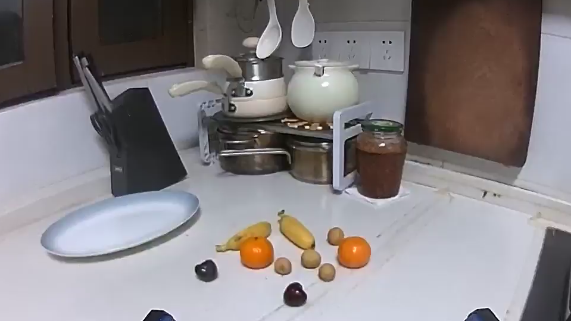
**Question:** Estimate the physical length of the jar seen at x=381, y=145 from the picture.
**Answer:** ~15.3 centimeters

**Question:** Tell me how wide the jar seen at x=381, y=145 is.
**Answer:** ~9.3 centimeters

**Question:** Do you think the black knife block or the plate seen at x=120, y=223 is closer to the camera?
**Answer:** the plate

